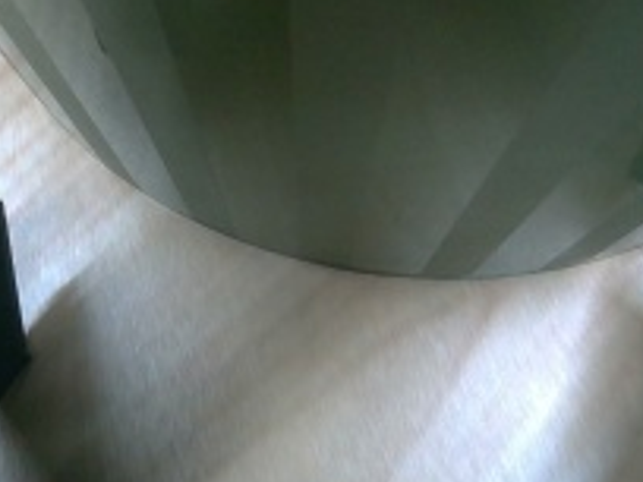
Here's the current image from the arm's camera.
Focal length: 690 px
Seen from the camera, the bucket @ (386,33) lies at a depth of 5 cm.
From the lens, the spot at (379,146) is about 6 cm away.
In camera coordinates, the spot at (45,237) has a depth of 10 cm.
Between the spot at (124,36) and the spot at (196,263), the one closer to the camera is the spot at (124,36).
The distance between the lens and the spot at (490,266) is 10 cm.
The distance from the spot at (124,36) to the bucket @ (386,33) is 2 cm.
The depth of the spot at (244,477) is 9 cm.
